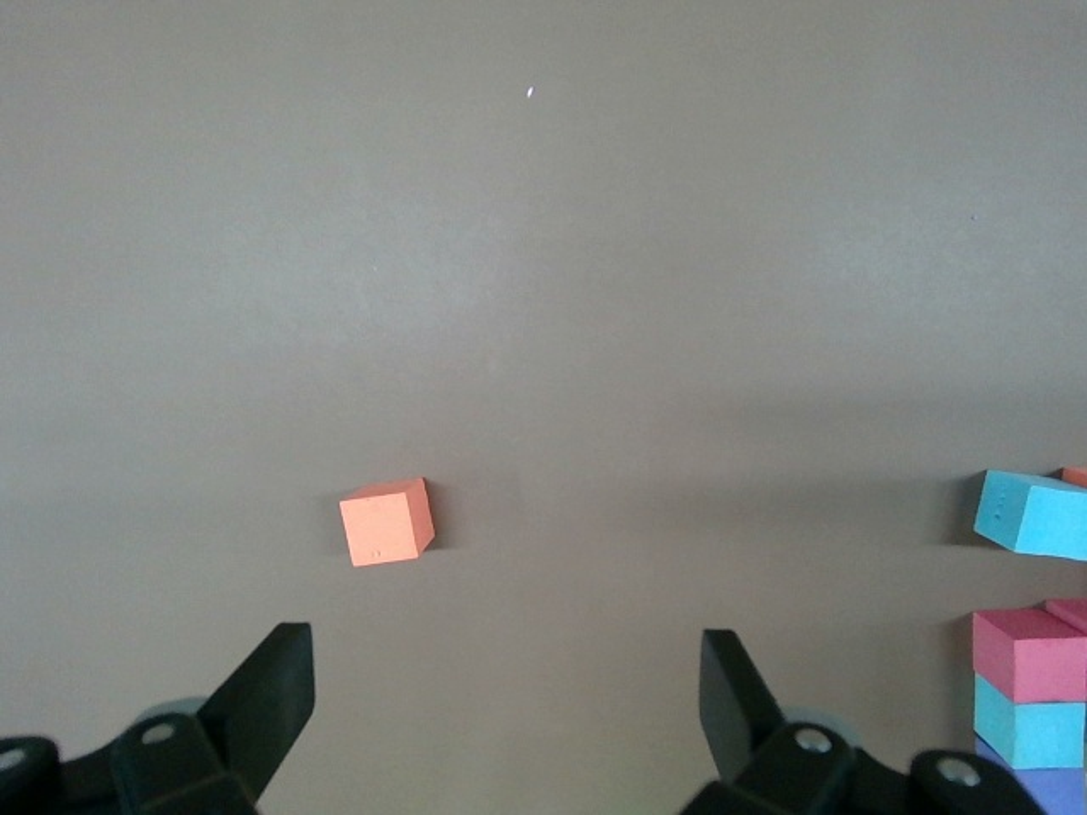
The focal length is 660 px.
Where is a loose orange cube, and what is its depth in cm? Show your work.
Position in the image: (386, 522)
Edges: (345, 532), (432, 514)
Size in the image = √((432 − 345)² + (532 − 514)²) = 89 px
Real size ≈ 7.9 cm
Distance from the camera = focal length × real size ÷ size in the image = 660 × 7.9 ÷ 89 = 58.6 cm
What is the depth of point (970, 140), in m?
0.562
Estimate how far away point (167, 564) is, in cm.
64.9
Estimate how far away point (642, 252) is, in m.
0.588
